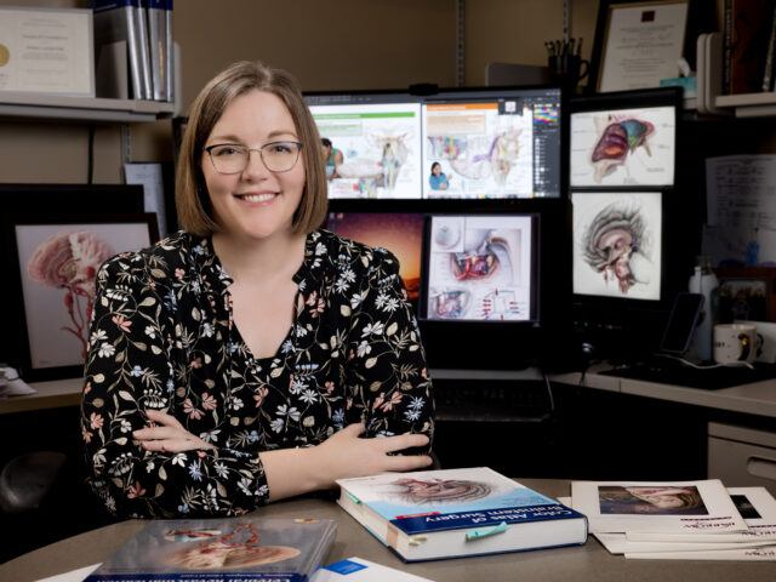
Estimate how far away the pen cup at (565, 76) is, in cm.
284.0
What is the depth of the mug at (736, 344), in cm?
231.4
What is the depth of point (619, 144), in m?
2.463
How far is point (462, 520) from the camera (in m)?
1.111
